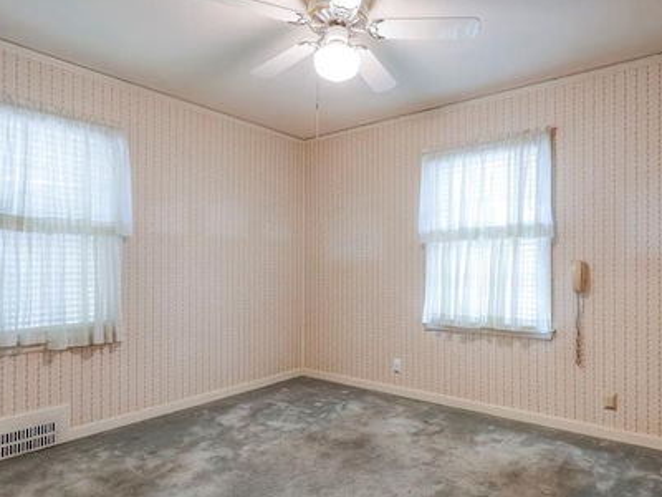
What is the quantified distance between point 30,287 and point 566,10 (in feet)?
12.0

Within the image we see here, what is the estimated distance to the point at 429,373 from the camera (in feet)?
13.3

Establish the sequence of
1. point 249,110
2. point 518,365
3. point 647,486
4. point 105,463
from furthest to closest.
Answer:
point 249,110
point 518,365
point 105,463
point 647,486

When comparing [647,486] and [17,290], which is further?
[17,290]

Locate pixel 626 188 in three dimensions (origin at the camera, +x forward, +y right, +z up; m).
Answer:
(3.09, 2.06, 0.42)

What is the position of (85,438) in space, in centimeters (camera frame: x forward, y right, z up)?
(328, -173, -135)

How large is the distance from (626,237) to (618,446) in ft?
4.65

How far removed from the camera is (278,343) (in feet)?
15.9

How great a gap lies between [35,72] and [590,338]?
4.25 meters

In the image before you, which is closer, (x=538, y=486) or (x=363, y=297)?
(x=538, y=486)

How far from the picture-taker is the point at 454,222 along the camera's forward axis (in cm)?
388

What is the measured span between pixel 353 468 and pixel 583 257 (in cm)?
220

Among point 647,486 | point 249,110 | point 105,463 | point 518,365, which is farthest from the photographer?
point 249,110

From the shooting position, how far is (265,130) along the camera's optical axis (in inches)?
187

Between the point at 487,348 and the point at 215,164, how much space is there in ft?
9.53

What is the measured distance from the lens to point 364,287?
4583 mm

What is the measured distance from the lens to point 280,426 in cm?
342

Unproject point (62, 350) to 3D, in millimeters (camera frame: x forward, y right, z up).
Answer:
(3245, -1849, -712)

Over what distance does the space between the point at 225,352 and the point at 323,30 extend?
3.01m

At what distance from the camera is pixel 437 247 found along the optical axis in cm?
398

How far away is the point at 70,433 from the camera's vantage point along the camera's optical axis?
3.24 m

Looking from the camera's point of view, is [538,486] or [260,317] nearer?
[538,486]

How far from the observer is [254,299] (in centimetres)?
461
